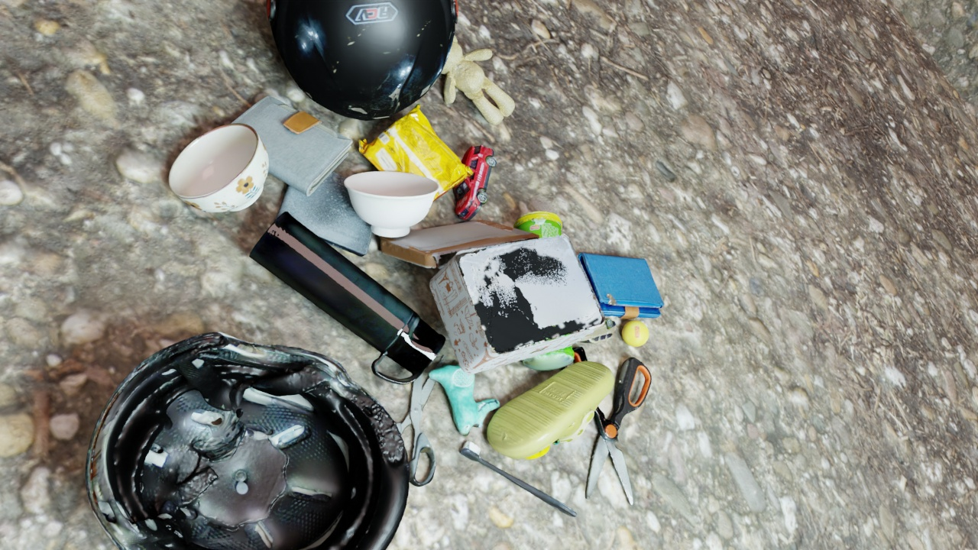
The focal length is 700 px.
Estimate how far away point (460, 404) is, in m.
0.868
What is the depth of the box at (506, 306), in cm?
86.9
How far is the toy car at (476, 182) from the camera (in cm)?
100.9
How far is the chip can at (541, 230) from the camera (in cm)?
98.2
